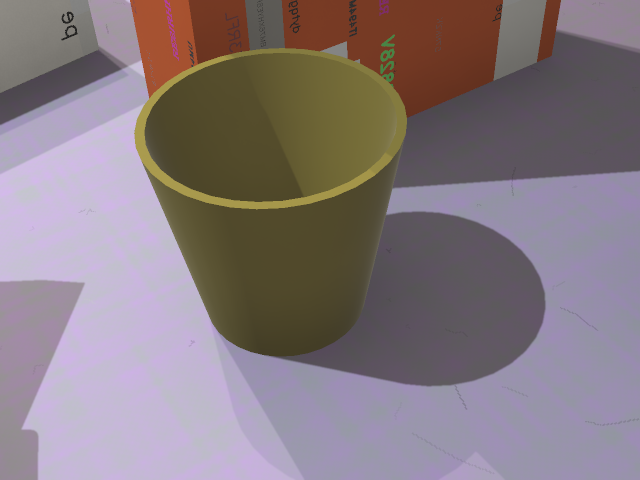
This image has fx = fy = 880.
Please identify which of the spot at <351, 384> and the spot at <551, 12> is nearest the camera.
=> the spot at <351, 384>
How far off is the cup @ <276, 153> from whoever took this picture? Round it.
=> 12in
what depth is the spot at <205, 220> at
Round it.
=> 10in
